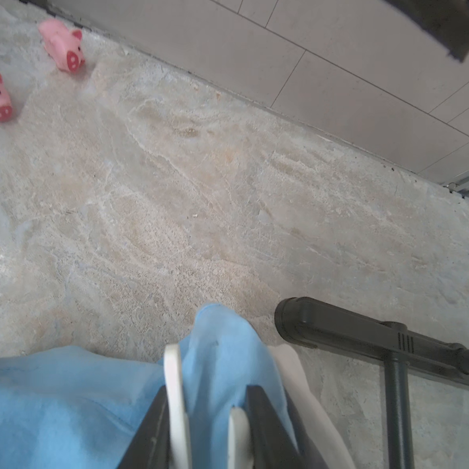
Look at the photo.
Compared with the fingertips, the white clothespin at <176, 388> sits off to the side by 1.1 cm left.
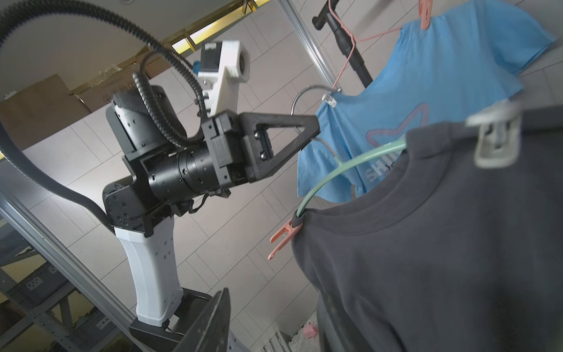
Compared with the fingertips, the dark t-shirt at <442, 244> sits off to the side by 13.5 cm right.
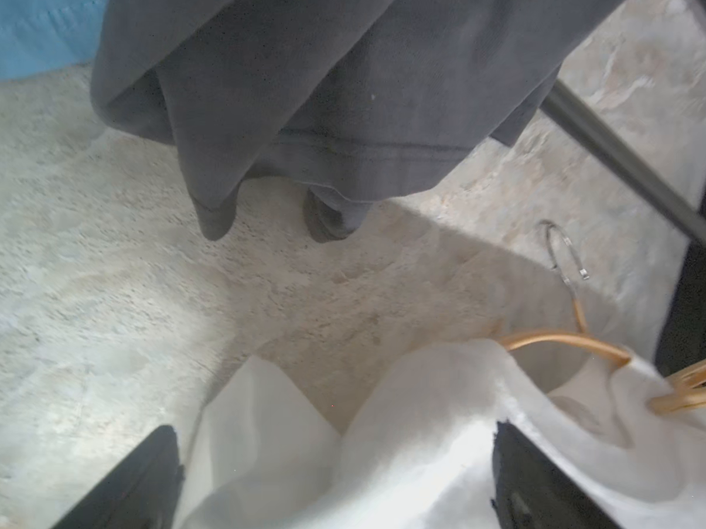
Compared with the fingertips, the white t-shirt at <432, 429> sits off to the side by 3.0 cm right.
